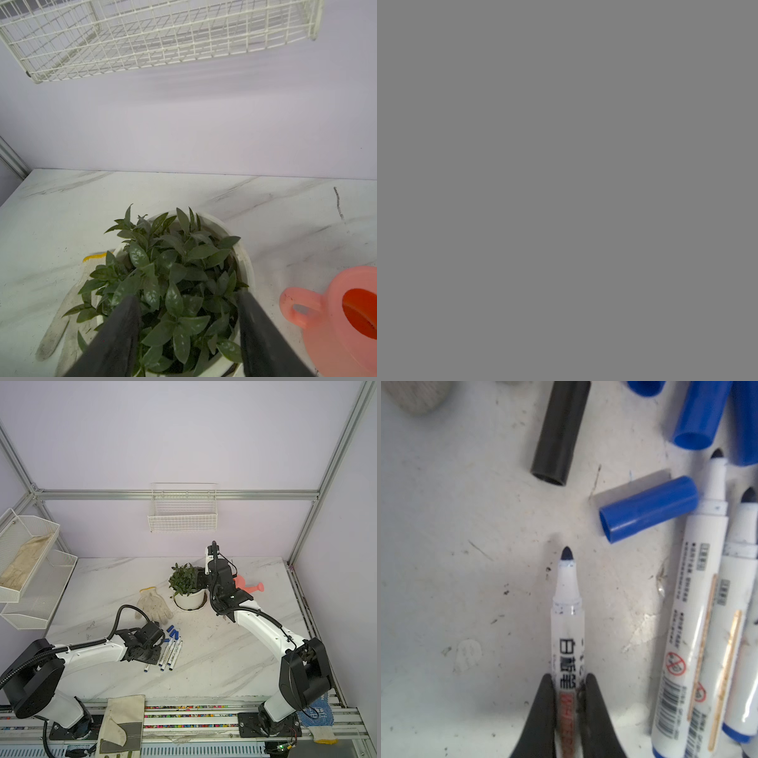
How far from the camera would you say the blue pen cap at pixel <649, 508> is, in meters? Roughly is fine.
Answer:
0.08 metres.
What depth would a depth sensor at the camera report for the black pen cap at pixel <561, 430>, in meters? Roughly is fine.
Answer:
0.07 metres.
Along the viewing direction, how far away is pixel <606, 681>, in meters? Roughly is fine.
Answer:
0.10 metres.
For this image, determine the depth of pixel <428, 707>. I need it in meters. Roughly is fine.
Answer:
0.10 metres.
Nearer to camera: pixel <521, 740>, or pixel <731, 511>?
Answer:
Pixel <521, 740>.
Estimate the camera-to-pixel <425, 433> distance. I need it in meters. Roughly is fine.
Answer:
0.08 metres.
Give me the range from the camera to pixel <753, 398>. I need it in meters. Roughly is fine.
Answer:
0.07 metres.
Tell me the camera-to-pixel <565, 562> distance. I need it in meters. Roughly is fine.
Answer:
0.08 metres.
